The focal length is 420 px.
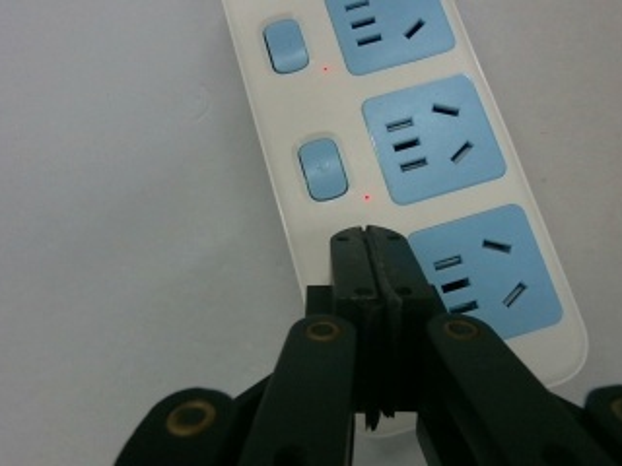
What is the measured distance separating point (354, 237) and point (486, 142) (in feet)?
0.179

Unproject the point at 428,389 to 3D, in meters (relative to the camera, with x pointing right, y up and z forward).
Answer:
(0.020, -0.027, 0.071)

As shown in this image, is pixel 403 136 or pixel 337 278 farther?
pixel 403 136

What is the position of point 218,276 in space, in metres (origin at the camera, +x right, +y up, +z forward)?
(-0.032, -0.015, 0.148)

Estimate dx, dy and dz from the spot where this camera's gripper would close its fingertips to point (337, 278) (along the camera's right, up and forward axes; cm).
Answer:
(-1.0, -0.1, -3.1)

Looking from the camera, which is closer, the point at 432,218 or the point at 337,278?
the point at 337,278

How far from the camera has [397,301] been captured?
7.5 cm

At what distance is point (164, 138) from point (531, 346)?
0.459 ft

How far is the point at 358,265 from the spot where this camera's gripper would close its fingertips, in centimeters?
2.8

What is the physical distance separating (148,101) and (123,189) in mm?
35

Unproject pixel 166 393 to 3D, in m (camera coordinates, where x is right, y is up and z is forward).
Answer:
(-0.048, -0.053, 0.141)

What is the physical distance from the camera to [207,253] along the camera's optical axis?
15.0cm

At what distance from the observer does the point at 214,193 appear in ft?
0.505

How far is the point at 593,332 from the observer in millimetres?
135

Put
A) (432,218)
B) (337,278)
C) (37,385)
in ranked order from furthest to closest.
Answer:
1. (37,385)
2. (432,218)
3. (337,278)

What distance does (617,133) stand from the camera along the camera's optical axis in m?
0.149

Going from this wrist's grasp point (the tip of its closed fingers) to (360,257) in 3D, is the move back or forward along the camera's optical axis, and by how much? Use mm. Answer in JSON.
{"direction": "back", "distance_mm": 25}

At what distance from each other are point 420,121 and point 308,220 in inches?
1.75

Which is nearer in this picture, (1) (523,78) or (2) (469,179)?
(2) (469,179)

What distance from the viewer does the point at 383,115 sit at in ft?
0.409

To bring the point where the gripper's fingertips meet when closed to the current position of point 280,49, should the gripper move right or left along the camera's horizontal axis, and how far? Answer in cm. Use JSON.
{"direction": "left", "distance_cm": 2.4}

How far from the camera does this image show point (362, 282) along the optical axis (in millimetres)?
80

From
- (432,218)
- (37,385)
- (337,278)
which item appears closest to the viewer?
(337,278)

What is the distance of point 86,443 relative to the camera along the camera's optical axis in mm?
140

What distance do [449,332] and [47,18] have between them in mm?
196

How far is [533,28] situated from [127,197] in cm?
16.7

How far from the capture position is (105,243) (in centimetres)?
15.3
